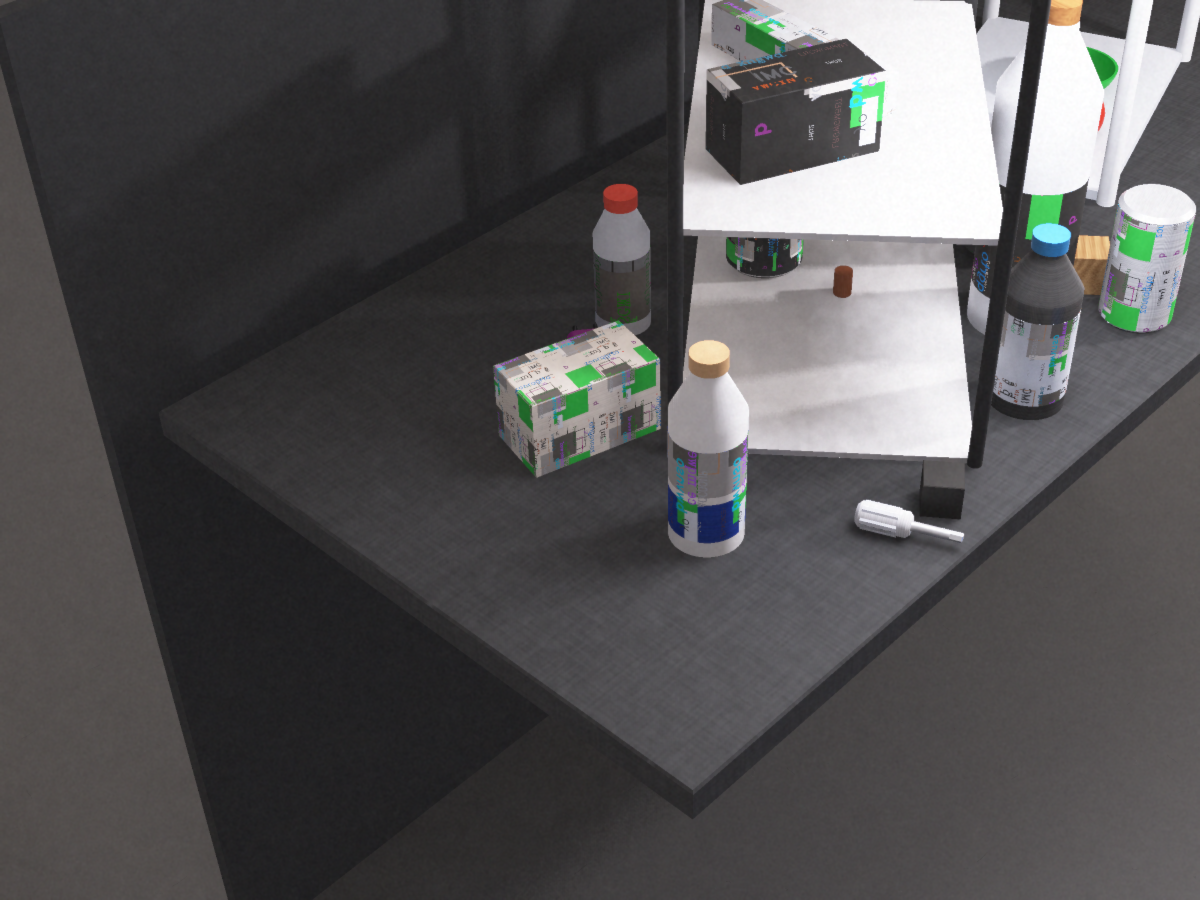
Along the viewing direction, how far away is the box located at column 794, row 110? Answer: The box located at column 794, row 110 sits about 132 cm away.
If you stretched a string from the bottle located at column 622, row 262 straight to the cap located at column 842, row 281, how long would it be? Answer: I'd say 22 cm.
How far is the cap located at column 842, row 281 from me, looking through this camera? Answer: I'd estimate 159 cm.
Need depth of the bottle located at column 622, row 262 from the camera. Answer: I'd estimate 152 cm.
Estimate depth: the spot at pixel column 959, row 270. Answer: It's 164 cm away.
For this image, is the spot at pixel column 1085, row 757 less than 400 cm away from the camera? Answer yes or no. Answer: yes
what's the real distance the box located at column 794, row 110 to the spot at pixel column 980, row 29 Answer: Just about 79 cm.
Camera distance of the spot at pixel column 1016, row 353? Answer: That's 142 cm.
